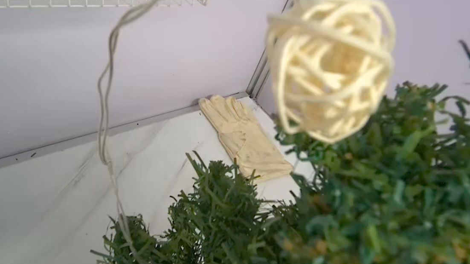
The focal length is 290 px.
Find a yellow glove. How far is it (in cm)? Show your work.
Pixel: (253, 152)
Endpoints: (212, 96), (273, 177)
Apparent size = √((273 - 212)² + (177 - 96)²) = 101 px
Actual size ≈ 23.9 cm
Distance = focal length · actual size / apparent size = 290 · 23.9 / 101 = 68.6 cm
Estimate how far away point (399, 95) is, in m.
0.098
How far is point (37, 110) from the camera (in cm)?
45.8
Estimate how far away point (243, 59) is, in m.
0.736
